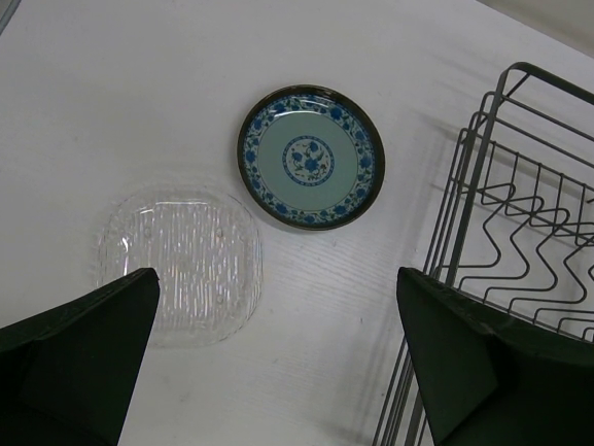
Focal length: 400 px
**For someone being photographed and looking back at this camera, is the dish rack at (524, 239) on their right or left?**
Left

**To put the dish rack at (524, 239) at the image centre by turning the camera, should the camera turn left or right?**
Right

